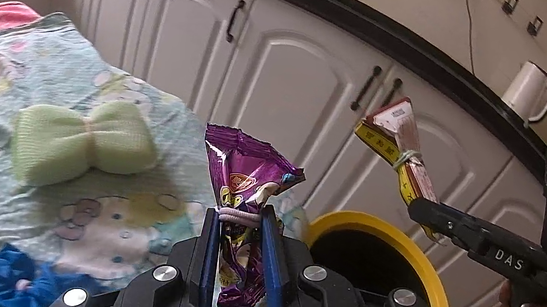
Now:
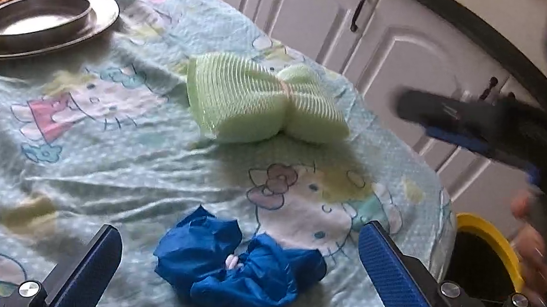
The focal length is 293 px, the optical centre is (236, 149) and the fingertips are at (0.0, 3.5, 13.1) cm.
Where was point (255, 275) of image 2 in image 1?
[35, 295]
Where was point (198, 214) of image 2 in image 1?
[5, 249]
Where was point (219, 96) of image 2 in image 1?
[30, 147]
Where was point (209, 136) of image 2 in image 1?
[26, 182]
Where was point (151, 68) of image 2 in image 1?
out of view
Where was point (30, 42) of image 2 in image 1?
out of view
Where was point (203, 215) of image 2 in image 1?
[7, 249]
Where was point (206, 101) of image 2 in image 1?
[20, 153]
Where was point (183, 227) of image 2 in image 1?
out of view
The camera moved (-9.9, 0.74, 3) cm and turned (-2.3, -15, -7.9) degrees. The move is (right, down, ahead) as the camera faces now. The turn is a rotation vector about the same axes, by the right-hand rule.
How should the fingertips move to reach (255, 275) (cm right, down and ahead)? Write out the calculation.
In image 1: (35, 295)
Lens distortion: too large to triangulate
Estimated depth: about 12.4 cm
Right of the camera: about 0.8 cm
Down from the camera: about 5.7 cm
From the fingertips = (right, down, depth) - fingertips = (0.8, 5.7, 12.4) - (0.0, 3.5, 13.1) = (0.8, 2.2, -0.7) cm
Between the fingers? no
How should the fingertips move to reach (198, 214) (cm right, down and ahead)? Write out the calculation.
In image 1: (5, 249)
Lens distortion: too large to triangulate
Estimated depth: about 15.3 cm
Right of the camera = (x - centre x) * depth / focal length = (198 - 236) * 15.3 / 293 = -2.0 cm
Down from the camera = (y - centre y) * depth / focal length = (214 - 149) * 15.3 / 293 = 3.4 cm
From the fingertips = (right, down, depth) - fingertips = (-2.0, 3.4, 15.3) - (0.0, 3.5, 13.1) = (-2.0, -0.1, 2.2) cm
Between the fingers? no
